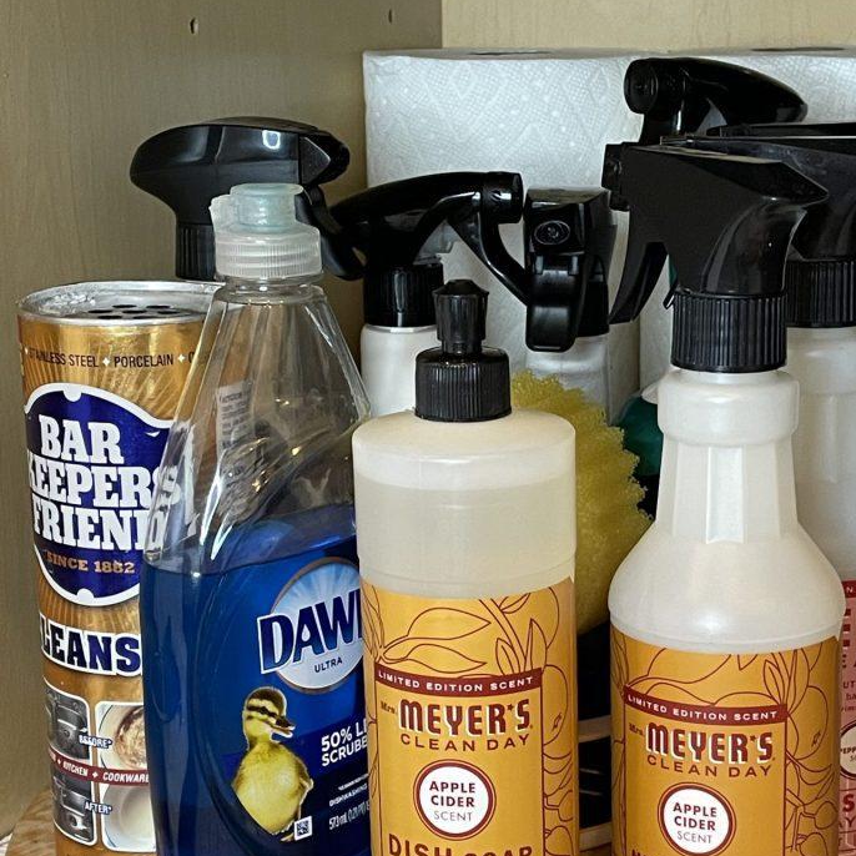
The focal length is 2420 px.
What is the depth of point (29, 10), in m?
0.895
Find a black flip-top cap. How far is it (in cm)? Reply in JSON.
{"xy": [462, 362], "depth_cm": 73.8}
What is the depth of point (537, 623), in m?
0.748
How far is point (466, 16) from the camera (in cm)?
119.0
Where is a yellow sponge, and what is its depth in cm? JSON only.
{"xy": [592, 492], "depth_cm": 85.4}
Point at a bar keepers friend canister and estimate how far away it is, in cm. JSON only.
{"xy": [96, 553], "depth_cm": 82.7}
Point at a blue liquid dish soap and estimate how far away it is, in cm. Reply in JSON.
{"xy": [262, 624], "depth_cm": 78.4}
